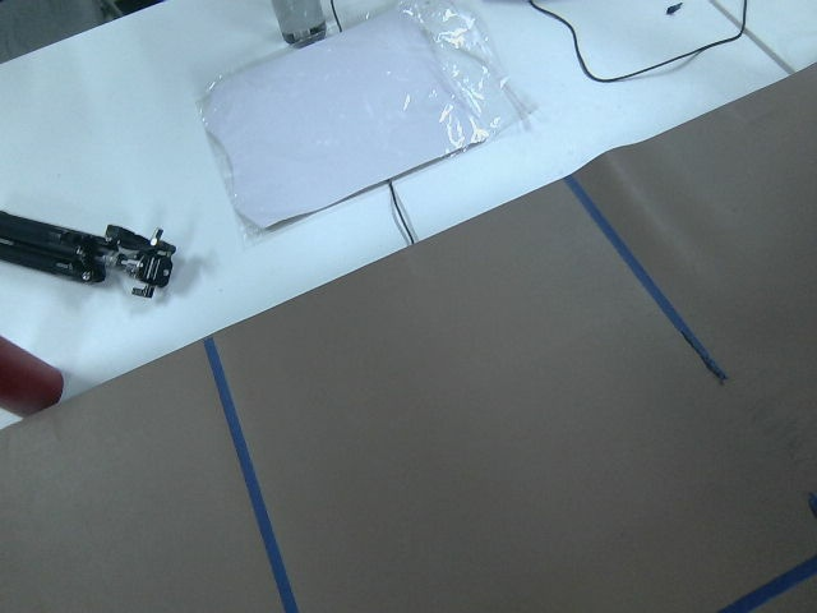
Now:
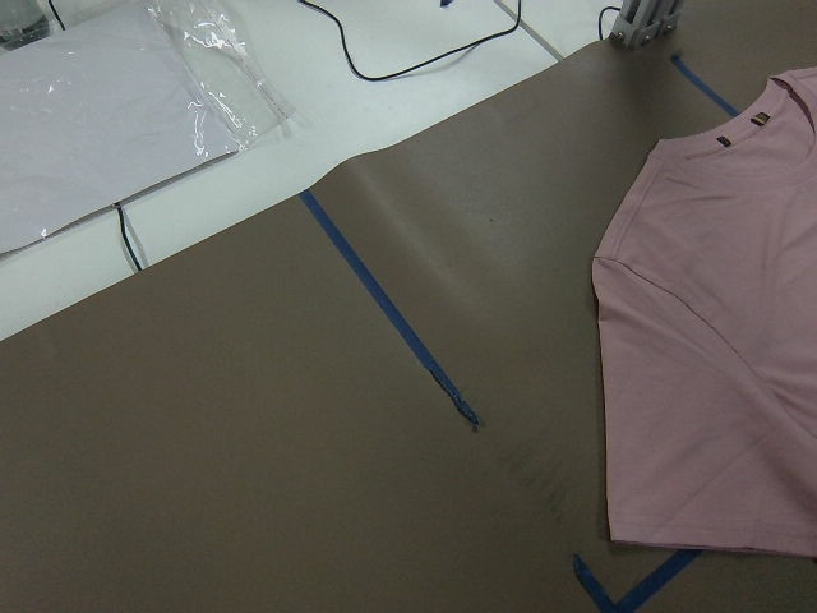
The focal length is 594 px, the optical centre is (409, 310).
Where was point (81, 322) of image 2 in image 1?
[395, 269]
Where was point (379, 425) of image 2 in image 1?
[638, 371]
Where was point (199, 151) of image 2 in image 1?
[453, 139]
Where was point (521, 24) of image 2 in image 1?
[745, 32]
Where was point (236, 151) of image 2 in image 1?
[484, 140]
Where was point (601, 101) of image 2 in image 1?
out of view
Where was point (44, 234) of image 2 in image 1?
[332, 200]
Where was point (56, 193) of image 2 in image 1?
[340, 168]
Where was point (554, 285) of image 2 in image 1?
[794, 270]
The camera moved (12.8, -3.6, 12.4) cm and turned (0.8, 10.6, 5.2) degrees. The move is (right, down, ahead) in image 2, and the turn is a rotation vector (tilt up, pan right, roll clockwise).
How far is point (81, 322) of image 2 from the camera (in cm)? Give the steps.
In image 1: (395, 269)
Lens distortion: small
Without the rotation = (395, 269) rotated by (-0.8, -10.6, -5.2) degrees = (280, 283)
Shift in x = 280 - 81 = 199 px
Pixels from centre = 280 - 409 = -129 px
Depth = (focal length * move right - pixels from centre * move ahead) / shift = (594 * 12.8 - (-129) * 12.4) / 199 = (7603.2 - (-1599.6)) / 199 = 9202.8 / 199 = 46.2 cm
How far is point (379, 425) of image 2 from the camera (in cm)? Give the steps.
In image 1: (638, 371)
Lens distortion: small
Without the rotation = (638, 371) rotated by (-0.8, -10.6, -5.2) degrees = (524, 361)
Shift in x = 524 - 379 = 145 px
Pixels from centre = 524 - 409 = 115 px
Depth = (focal length * move right - pixels from centre * move ahead) / shift = (594 * 12.8 - 115 * 12.4) / 145 = (7603.2 - 1426) / 145 = 6177.2 / 145 = 42.6 cm
